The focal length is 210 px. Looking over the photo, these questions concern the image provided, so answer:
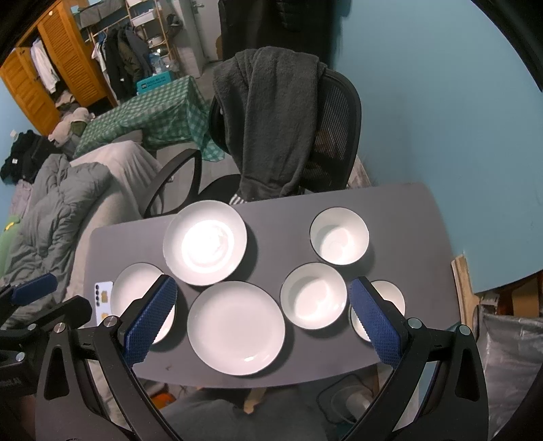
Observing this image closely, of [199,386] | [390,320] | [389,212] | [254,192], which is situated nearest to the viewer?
[390,320]

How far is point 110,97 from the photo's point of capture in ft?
4.659

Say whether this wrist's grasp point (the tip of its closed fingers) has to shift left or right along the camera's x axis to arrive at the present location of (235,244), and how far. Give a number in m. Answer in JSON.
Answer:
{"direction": "left", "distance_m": 0.052}

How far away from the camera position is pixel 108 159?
895 millimetres

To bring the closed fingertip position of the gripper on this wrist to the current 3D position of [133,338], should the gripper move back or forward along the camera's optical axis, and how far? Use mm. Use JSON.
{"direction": "back", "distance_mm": 70}

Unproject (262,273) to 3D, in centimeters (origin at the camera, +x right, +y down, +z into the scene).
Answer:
(0.0, 9.8, 37.7)

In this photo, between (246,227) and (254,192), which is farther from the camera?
(254,192)

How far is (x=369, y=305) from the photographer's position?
0.078 m

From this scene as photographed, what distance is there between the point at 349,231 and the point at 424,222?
0.228 metres

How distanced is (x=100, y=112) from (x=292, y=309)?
2562 millimetres

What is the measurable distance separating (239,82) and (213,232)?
1.170 feet

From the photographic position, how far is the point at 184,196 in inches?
51.32

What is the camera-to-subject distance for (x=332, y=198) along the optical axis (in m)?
0.428

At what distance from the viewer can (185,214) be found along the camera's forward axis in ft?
1.278

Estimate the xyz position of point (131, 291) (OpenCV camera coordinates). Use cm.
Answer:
(-28.0, 15.1, 36.3)

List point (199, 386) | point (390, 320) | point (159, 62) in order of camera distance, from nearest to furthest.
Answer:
point (390, 320), point (199, 386), point (159, 62)

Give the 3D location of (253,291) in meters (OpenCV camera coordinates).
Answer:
(-0.016, 0.123, 0.353)

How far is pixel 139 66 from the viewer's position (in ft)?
4.142

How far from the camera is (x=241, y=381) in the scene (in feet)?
0.970

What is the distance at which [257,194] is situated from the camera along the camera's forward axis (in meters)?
0.670

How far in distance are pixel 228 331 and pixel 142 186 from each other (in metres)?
1.081

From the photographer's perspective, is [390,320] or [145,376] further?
[145,376]

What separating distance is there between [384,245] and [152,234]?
0.503 m

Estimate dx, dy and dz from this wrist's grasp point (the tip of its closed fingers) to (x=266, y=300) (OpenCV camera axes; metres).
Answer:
(0.005, 0.103, 0.219)

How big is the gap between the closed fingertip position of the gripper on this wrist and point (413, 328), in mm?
93

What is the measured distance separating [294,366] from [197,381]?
0.186 meters
